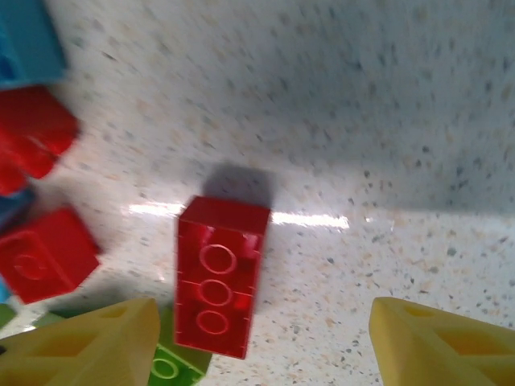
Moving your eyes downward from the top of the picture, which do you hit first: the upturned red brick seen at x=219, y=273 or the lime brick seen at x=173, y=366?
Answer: The upturned red brick
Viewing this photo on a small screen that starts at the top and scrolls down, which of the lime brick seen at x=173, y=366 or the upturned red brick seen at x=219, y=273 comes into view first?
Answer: The upturned red brick
